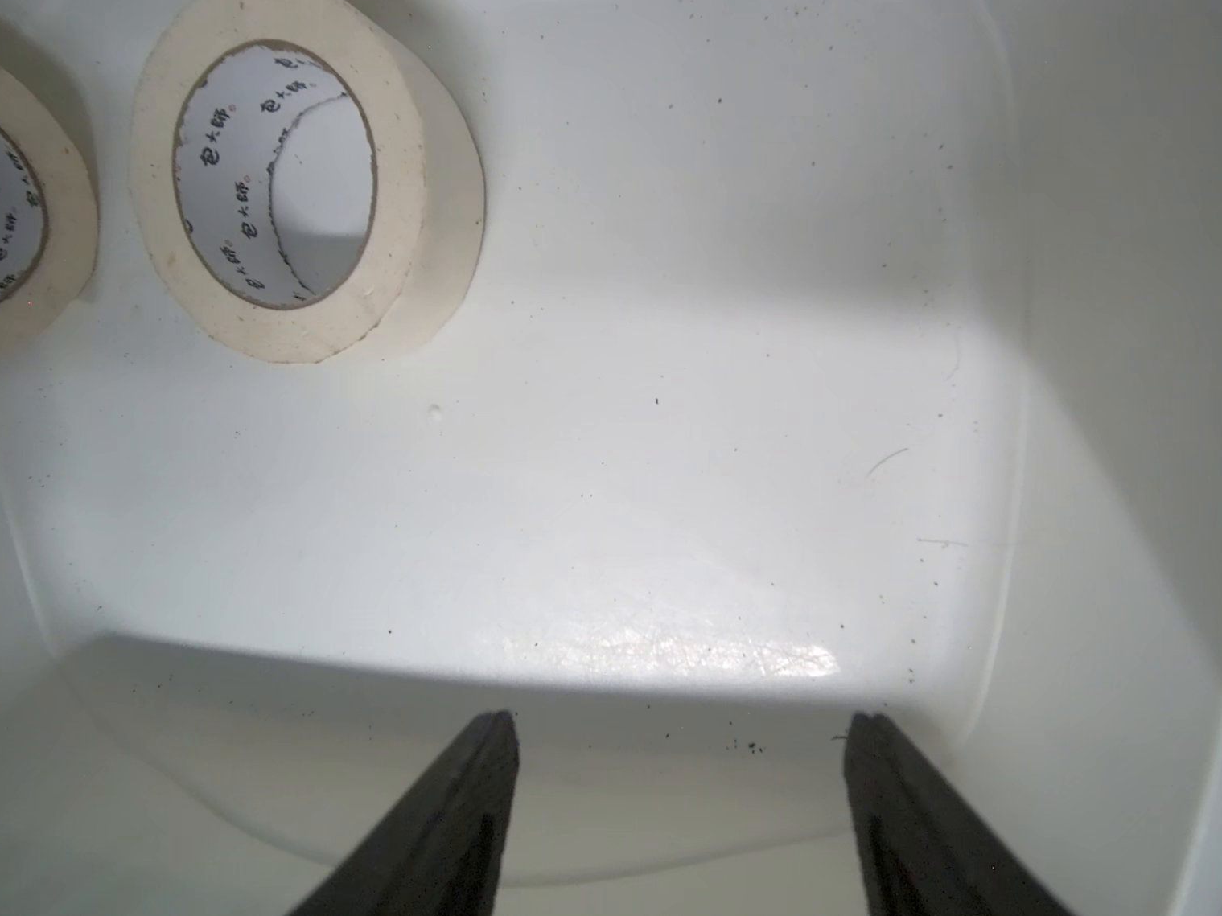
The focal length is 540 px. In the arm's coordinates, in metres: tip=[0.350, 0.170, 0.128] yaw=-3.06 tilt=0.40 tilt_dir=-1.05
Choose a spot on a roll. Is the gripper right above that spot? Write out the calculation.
Roll: pixel (304, 157)
Spot straight below the gripper: (744, 544)
Gap right in the image ≈ -0.183 m
Gap up in the image ≈ 0.142 m
Image right, in the arm's axes = (cos(yaw), sin(yaw)) = (cos(-3.06), sin(-3.06)) = (-0.997, -0.082)
Image up, in the arm's axes = (-sin(yaw), cos(yaw)) = (0.082, -0.997)
Move = gap right × image right + gap up × image up = -0.183 × (-0.997, -0.082) + 0.142 × (0.082, -0.997) = (0.194, -0.127) m
New position = tip + move = (0.350, 0.170) + (0.194, -0.127) = (0.544, 0.043) m
Length of the move = √(0.194² + (-0.127)²) = 0.232 m
Lined up (within 0.02 m)? 0.232 ≥ 0.02, so no
